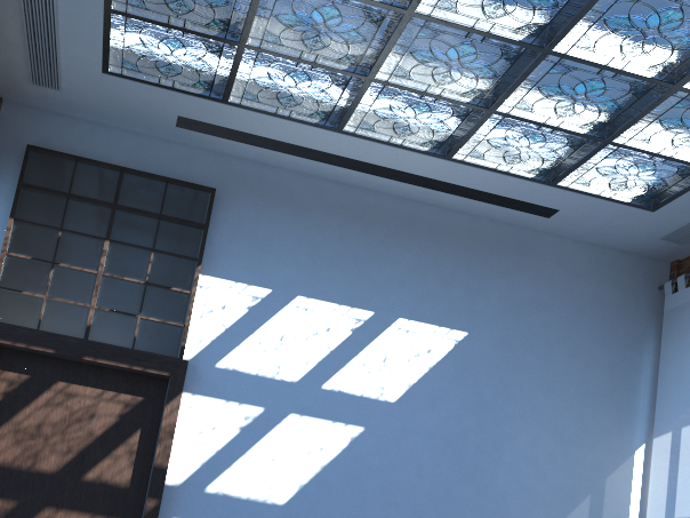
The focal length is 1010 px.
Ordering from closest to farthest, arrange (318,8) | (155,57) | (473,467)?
(318,8) < (155,57) < (473,467)

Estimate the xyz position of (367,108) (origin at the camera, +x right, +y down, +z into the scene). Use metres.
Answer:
(0.14, -0.94, 6.47)

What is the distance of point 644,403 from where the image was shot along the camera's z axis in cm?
775

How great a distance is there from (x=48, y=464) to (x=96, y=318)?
40.6 inches

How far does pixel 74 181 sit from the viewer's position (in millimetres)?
7088

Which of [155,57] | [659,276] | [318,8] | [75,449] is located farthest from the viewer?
[659,276]

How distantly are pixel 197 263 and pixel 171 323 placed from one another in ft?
1.54

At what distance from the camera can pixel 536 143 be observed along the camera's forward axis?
21.6ft

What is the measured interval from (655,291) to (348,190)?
101 inches

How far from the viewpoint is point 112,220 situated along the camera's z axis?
23.1ft

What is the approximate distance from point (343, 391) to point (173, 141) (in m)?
2.18

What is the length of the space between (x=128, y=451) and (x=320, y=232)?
2.10m

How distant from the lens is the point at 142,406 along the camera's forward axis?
687 centimetres

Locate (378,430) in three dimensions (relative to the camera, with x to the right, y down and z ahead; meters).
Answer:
(0.24, 1.23, 7.18)

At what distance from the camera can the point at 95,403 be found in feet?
22.3

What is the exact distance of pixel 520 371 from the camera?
24.8 ft

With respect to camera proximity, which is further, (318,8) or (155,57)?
(155,57)

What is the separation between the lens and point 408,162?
7.11 metres

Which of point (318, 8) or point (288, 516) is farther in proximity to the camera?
point (288, 516)

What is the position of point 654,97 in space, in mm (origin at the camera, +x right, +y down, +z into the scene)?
(1733, -896, 5827)

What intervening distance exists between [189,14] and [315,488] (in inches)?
128

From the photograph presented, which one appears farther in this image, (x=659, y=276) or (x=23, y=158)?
(x=659, y=276)

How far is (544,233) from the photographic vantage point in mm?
7935
